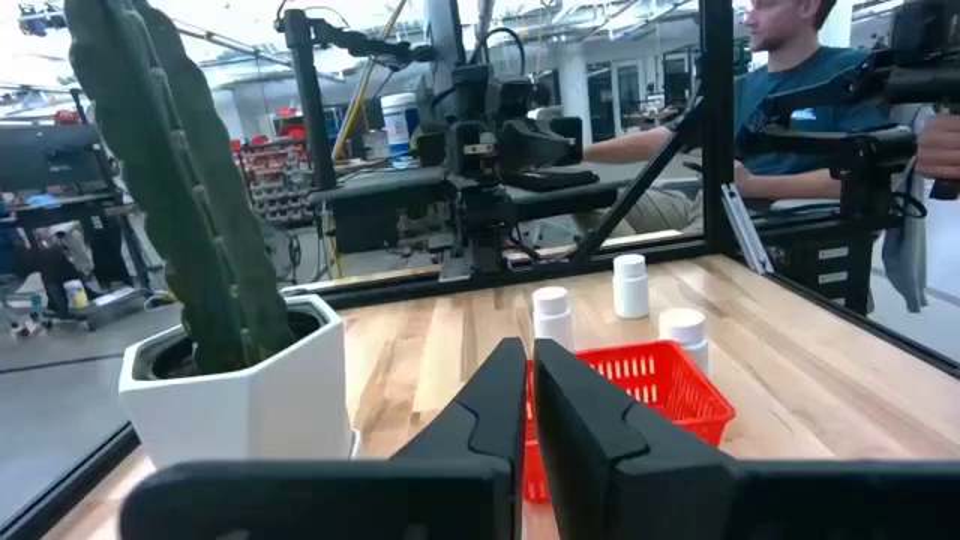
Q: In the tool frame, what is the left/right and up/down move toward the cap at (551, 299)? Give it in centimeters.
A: 5.8 cm right / 14.2 cm down
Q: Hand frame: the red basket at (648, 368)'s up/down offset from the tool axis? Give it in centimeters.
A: 16.2 cm down
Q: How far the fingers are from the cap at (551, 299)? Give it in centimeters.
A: 40.4 cm
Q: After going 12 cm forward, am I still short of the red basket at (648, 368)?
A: Yep
